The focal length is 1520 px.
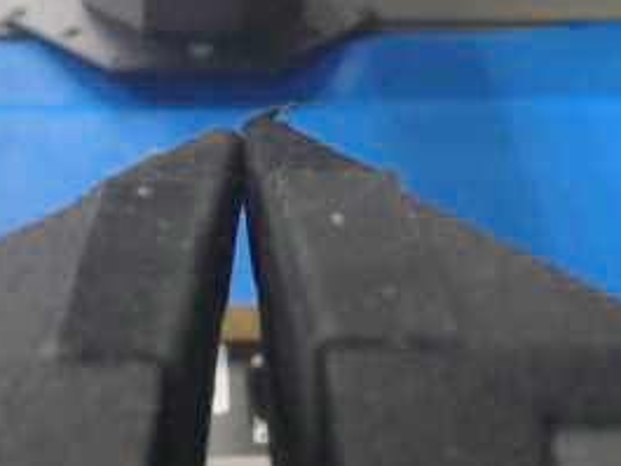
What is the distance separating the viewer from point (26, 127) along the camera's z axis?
20.05 inches

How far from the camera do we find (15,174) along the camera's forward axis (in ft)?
1.593

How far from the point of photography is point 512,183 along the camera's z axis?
0.465 m

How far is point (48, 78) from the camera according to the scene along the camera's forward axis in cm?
53.8

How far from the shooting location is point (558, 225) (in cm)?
44.8

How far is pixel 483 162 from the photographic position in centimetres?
47.3
